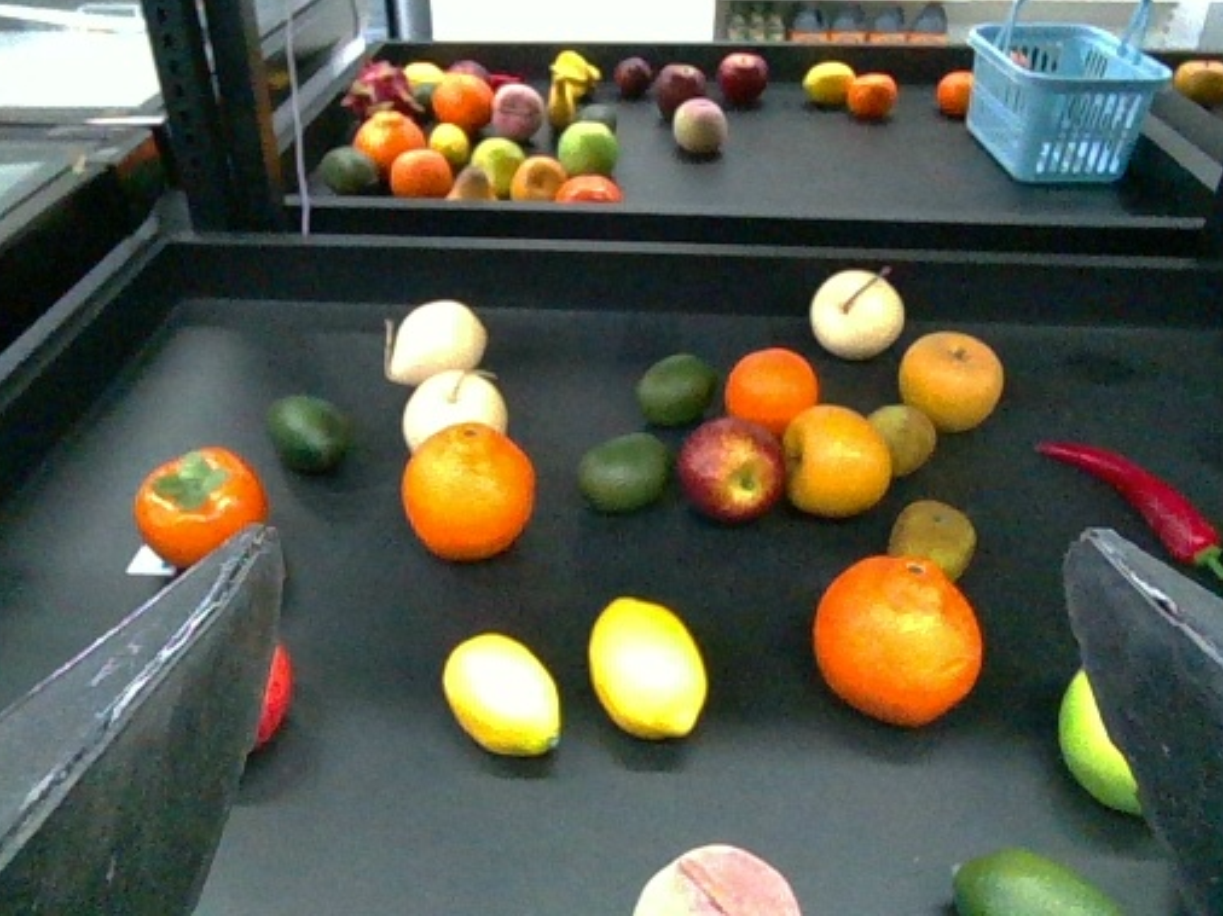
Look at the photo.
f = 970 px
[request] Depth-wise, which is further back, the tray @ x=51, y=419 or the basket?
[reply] The basket is further away.
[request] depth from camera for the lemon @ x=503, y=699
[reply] Around 56.9 cm.
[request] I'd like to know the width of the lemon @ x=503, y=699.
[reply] Probably around 6.8 cm.
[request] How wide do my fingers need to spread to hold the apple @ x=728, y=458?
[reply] Maybe 8.2 cm.
